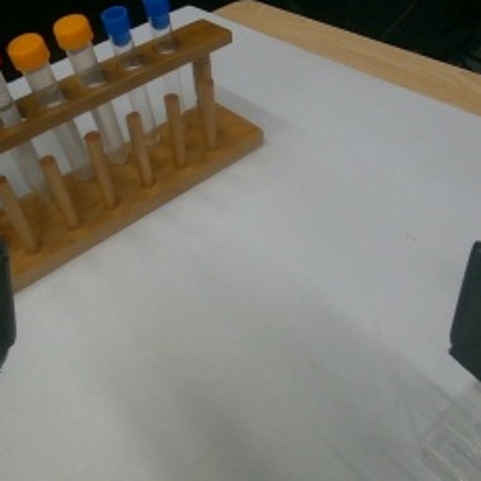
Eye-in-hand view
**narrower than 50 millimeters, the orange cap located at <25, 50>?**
yes

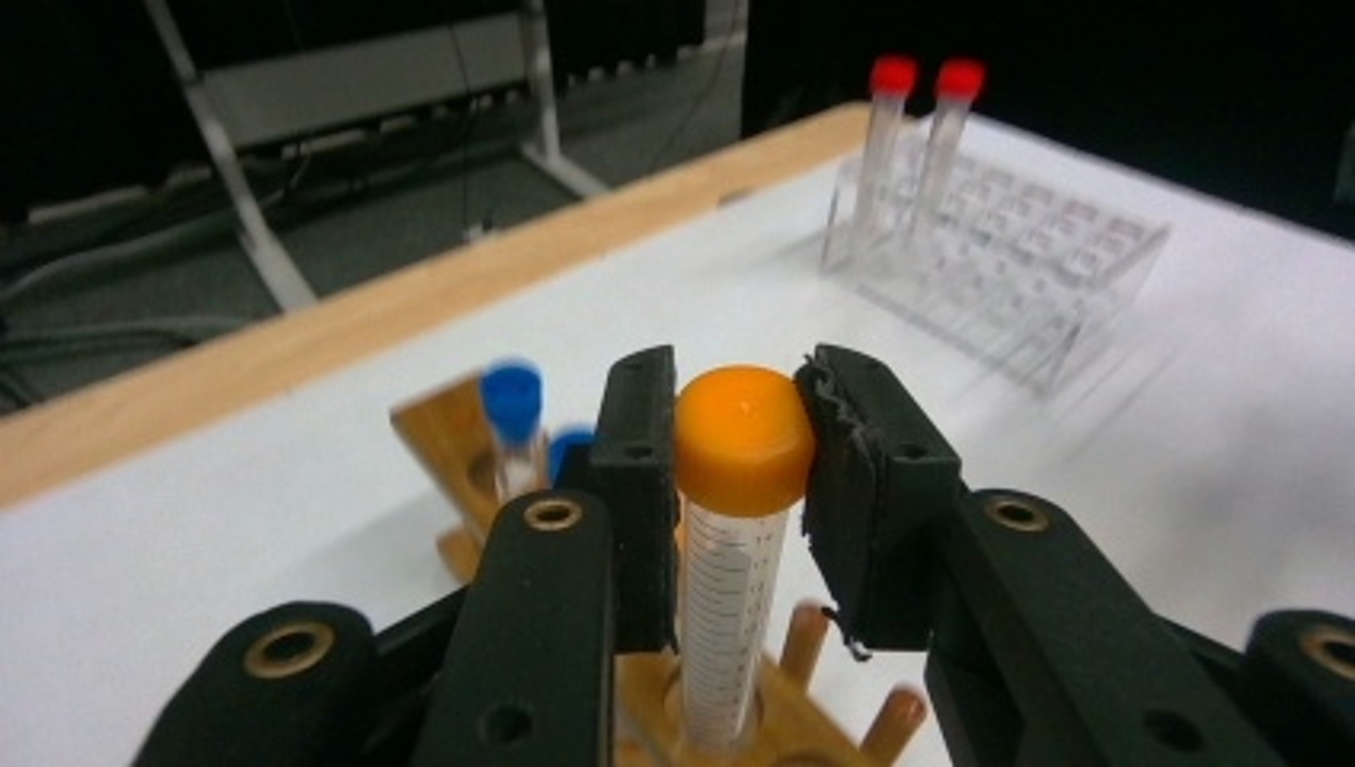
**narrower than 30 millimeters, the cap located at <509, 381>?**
yes

